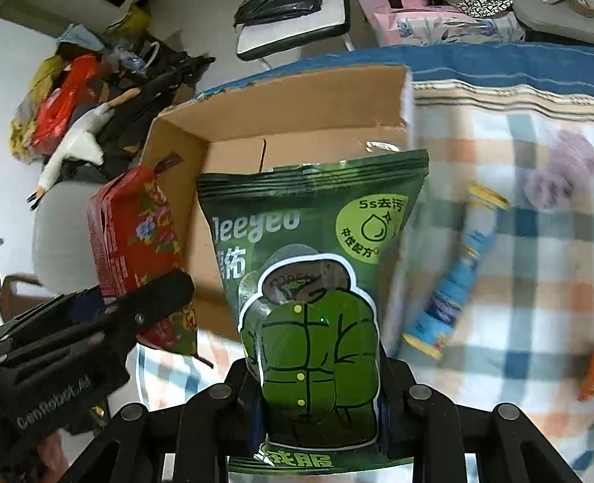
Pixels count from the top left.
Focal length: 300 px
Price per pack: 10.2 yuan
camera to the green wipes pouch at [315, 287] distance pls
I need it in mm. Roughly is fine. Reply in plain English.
The camera is 78 mm from the green wipes pouch at [315, 287].
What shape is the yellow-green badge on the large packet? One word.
Circle
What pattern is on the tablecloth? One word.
Checked
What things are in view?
Green packet, cardboard box, red packet, blue packet, checked cloth, robot grippers
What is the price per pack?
The price per pack is 10.2 yuan.
